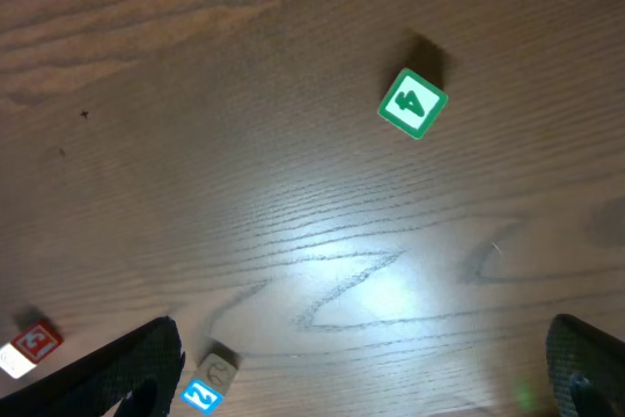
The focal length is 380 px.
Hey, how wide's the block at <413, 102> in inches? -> It's about 1.2 inches across.
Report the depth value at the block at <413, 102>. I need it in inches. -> Approximately 8.2 inches.
